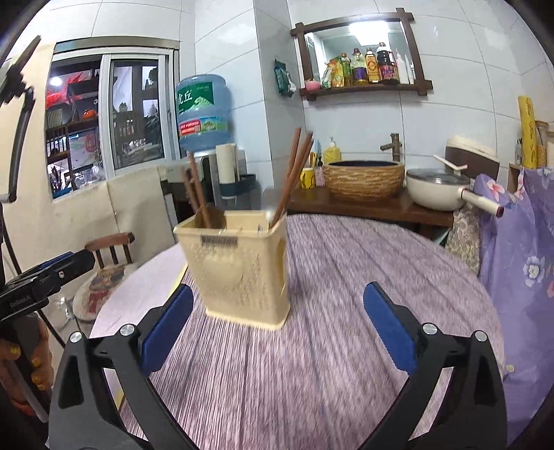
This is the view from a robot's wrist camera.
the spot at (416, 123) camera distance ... 85.0 cm.
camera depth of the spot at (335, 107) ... 106.0 cm.
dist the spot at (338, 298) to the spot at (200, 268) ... 21.7 cm.
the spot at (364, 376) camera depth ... 18.2 cm.
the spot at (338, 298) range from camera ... 32.2 cm.
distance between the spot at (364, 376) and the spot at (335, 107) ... 123.7 cm.
